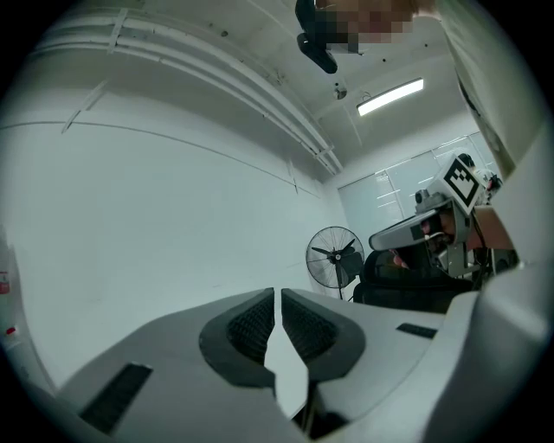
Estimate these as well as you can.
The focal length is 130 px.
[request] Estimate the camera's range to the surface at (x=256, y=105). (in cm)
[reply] Close to 120.1 cm.
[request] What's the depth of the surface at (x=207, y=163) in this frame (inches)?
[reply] It's about 39.6 in away.
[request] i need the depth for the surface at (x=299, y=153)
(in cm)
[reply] About 269.3 cm from the camera.
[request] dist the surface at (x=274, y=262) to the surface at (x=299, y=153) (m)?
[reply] It's about 2.478 m.
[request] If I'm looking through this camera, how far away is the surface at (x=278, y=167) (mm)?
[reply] Close to 1842 mm.
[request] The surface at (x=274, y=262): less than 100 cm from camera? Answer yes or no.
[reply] no
